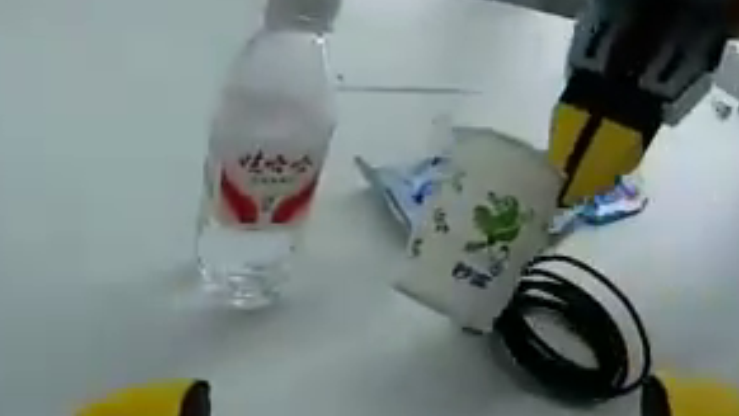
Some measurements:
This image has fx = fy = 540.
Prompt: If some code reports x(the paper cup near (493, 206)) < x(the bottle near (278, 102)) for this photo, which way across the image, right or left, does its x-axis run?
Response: left

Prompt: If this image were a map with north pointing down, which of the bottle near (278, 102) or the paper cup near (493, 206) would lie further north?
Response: the paper cup

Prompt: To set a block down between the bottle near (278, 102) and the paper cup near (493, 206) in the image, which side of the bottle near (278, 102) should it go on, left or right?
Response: right

